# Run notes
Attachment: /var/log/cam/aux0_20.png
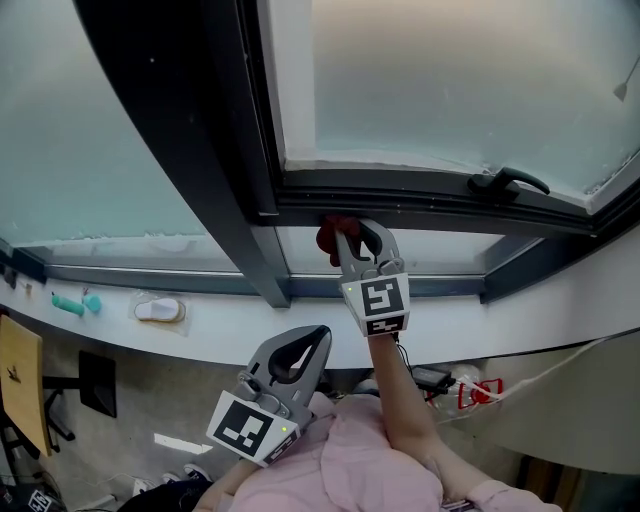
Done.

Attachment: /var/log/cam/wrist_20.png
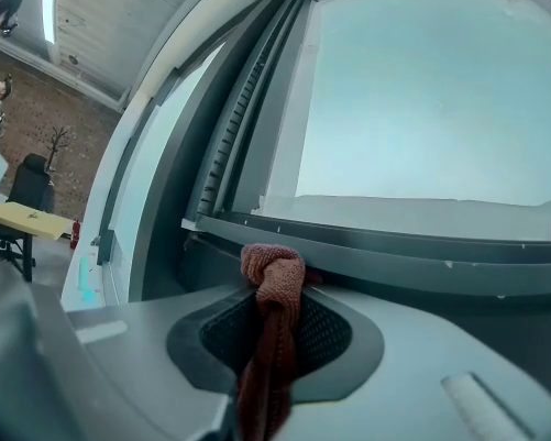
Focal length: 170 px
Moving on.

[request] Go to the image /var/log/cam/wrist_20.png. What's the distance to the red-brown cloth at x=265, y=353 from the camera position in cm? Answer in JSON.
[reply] {"answer_cm": 6.6}
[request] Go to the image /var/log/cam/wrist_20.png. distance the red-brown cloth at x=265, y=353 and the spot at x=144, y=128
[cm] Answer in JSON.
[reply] {"answer_cm": 197.5}
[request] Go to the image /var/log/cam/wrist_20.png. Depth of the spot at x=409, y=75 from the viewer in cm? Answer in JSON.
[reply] {"answer_cm": 13.1}
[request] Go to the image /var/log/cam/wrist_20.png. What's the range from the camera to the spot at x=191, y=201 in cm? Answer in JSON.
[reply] {"answer_cm": 17.5}
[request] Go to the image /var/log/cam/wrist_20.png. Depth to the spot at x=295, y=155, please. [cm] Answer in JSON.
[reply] {"answer_cm": 21.5}
